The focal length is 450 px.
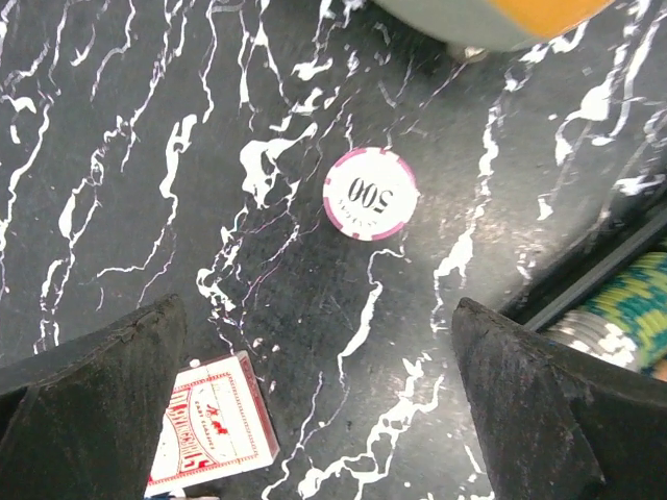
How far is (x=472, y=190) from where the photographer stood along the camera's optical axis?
253 mm

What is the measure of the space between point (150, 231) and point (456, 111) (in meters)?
0.20

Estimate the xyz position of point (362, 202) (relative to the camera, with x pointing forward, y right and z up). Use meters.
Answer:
(0.194, 0.012, 0.020)

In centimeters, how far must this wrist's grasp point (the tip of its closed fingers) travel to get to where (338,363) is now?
12.7

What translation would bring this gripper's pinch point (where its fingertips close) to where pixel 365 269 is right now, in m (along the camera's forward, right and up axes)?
(0.113, 0.024, 0.008)

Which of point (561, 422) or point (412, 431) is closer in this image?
point (561, 422)

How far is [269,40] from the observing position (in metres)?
0.26

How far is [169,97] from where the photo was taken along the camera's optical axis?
27.1cm

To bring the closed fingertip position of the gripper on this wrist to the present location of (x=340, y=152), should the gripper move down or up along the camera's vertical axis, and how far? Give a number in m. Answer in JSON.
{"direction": "up", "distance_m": 0.075}

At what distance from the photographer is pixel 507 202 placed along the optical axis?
0.25m

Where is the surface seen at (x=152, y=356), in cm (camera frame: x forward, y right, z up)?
(12.1, -4.9, -2.9)

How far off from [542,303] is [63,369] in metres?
0.21

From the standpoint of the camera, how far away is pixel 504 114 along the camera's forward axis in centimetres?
24.9

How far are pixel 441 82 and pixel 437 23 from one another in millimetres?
54

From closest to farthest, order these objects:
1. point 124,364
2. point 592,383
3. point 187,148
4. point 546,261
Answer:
1. point 592,383
2. point 124,364
3. point 546,261
4. point 187,148

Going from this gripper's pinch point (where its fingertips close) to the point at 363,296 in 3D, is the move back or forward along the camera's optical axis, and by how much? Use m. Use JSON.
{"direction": "forward", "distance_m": 0.114}

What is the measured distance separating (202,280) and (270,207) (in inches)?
2.42

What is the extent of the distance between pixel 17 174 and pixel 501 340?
310 millimetres

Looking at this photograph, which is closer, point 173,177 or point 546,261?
point 546,261

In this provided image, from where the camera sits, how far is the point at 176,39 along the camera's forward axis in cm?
26.9

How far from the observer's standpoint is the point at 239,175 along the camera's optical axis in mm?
268

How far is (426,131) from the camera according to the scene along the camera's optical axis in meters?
0.26

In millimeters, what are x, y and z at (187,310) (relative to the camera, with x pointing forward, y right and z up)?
(276, -90, -38)

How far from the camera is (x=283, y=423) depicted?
0.892 feet

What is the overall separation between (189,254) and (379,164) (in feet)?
0.46

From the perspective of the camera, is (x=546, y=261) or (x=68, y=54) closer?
(x=546, y=261)

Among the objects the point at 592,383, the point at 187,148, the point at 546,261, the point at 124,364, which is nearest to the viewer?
the point at 592,383
